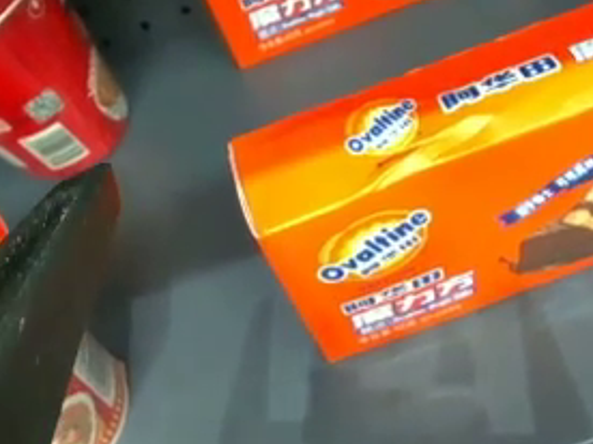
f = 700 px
Report the depth value at pixel (469,335). Round it. It's 0.28 meters away.
I want the one farther from the camera, pixel (331,5) or pixel (149,327). The more distant is pixel (331,5).
What is the depth value of pixel (295,262)? Round it. It's 0.22 meters away.
From where this photo was taken, how far away is pixel (368,35)? Round it. 0.38 meters from the camera.
For this image, determine the depth of pixel (486,391). Round it. 0.26 meters or so.
Can you tell how far pixel (235,389) is from the camera? Round it. It's 0.29 meters away.
What distance separates pixel (235,389) from pixel (469,335)? Round it. Just about 0.10 meters.
